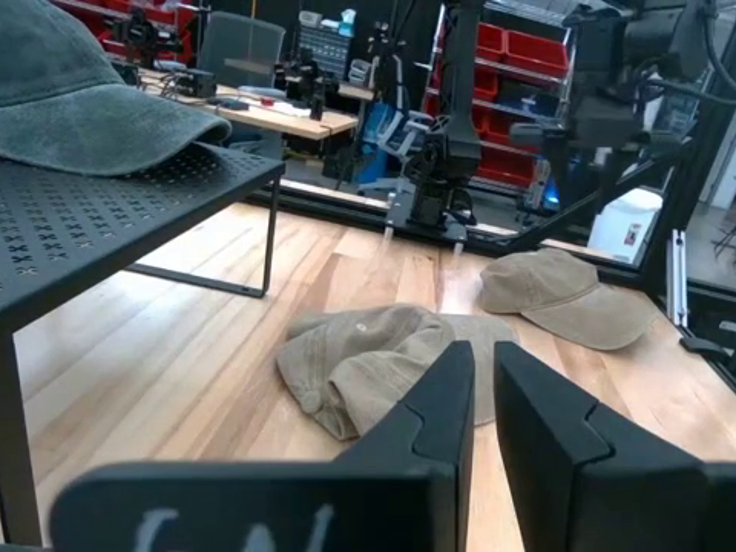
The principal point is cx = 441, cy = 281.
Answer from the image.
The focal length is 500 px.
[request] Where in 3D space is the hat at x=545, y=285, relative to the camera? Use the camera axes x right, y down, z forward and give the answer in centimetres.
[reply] [12.2, 0.6, 58.3]
